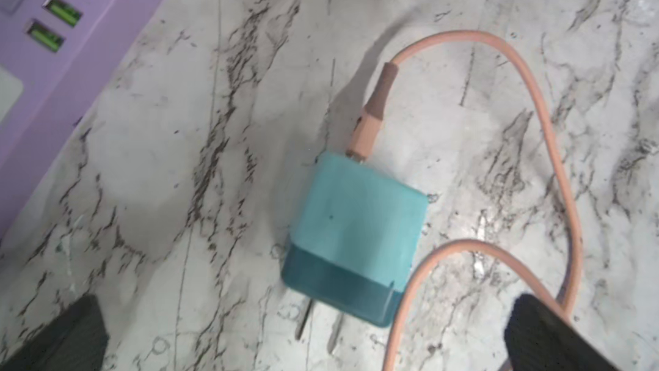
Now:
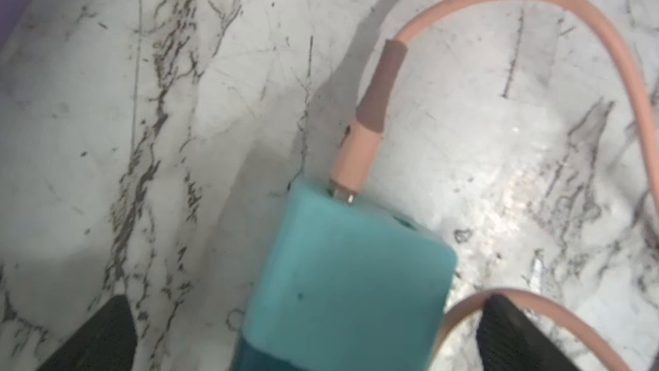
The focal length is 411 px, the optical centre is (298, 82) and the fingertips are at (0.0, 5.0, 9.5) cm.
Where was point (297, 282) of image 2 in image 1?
[329, 208]
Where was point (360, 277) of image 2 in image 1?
[368, 207]
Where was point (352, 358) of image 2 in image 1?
[363, 258]
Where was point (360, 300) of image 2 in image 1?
[368, 222]
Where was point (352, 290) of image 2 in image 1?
[363, 215]
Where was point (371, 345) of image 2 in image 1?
[375, 250]
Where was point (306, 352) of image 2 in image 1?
[334, 253]
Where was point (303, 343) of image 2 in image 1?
[332, 246]
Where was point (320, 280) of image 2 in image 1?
[343, 208]
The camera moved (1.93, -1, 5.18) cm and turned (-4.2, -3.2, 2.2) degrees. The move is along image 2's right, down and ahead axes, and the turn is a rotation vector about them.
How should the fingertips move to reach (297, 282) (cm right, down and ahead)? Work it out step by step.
Same point in image 1: (329, 208)
Lens distortion: small
With the camera's turn undone = (329, 208) rotated by (4.2, 3.2, -2.2) degrees = (356, 175)
Parallax in y = 175 - 282 = -107 px
Pixels from centre = 175 - 82 = 93 px
Depth = (focal length * move down - pixels from centre * move ahead) / parallax = (411 * (-1) - 93 * 5.18) / (-107) = (-411 - 481.74) / (-107) = -892.74 / (-107) = 8.3 cm
Right of the camera: about 0.0 cm
Down from the camera: about 3.8 cm
From the fingertips = (right, down, depth) - fingertips = (0.0, 3.8, 8.3) - (0.0, 5.0, 9.5) = (0.0, -1.2, -1.2) cm
Would the fingertips close on that exact spot? maybe
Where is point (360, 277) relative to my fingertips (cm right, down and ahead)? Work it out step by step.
Same point in image 1: (368, 207)
Lens distortion: small
With the camera's turn undone = (368, 207) rotated by (4.2, 3.2, -2.2) degrees = (394, 173)
Parallax in y = 173 - 277 = -104 px
Pixels from centre = 173 - 82 = 91 px
Depth = (focal length * move down - pixels from centre * move ahead) / parallax = (411 * (-1) - 91 * 5.18) / (-104) = (-411 - 471.38) / (-104) = -882.38 / (-104) = 8.5 cm
Right of the camera: about 1.3 cm
Down from the camera: about 3.8 cm
From the fingertips = (right, down, depth) - fingertips = (1.3, 3.8, 8.5) - (0.0, 5.0, 9.5) = (1.3, -1.2, -1.0) cm
Would the fingertips close on that exact spot? maybe
